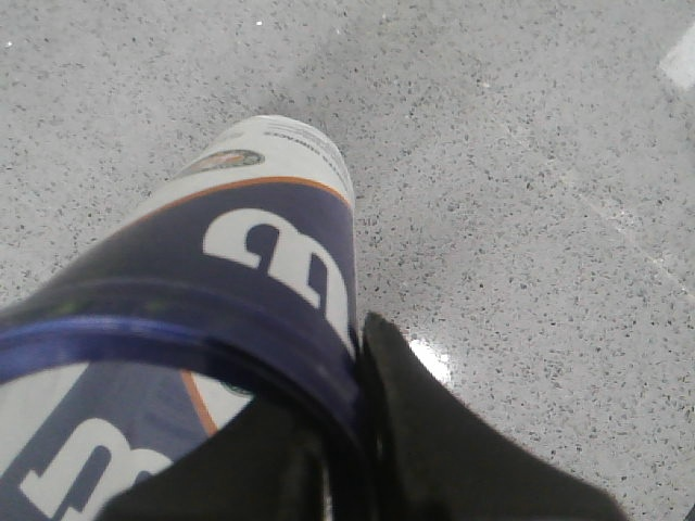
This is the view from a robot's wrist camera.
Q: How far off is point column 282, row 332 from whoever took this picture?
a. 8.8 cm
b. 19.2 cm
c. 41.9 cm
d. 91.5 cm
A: a. 8.8 cm
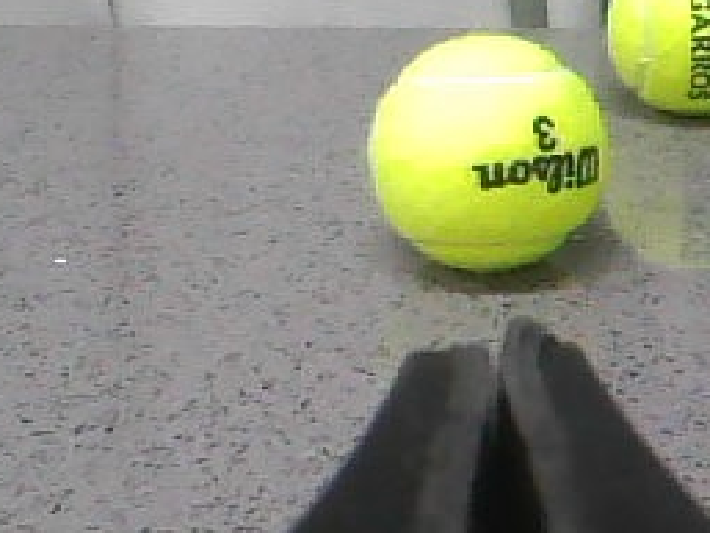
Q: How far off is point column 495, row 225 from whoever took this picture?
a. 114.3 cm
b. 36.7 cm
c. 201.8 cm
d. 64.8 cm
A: b. 36.7 cm
